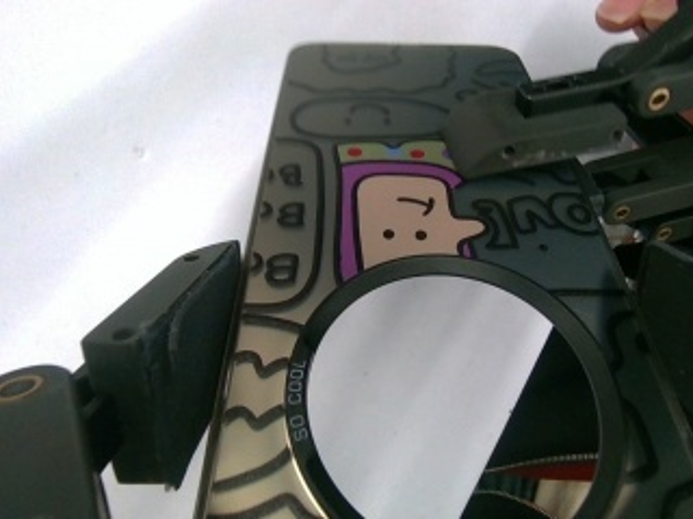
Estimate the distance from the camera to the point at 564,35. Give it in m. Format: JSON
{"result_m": 0.294}
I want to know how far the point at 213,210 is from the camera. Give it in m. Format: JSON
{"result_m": 0.216}
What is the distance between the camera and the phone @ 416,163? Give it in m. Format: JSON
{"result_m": 0.103}
